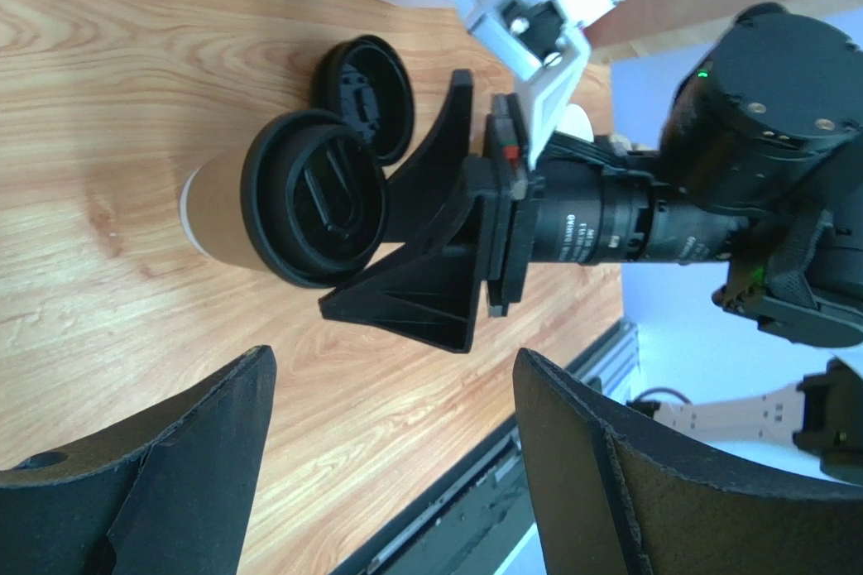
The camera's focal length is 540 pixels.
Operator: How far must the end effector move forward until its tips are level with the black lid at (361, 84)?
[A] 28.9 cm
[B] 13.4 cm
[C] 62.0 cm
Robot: A
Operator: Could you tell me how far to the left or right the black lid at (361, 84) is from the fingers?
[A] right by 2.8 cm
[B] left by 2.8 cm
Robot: B
